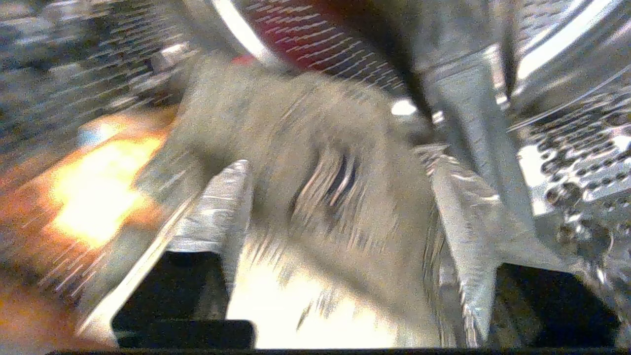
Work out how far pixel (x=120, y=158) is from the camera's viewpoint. 23 centimeters
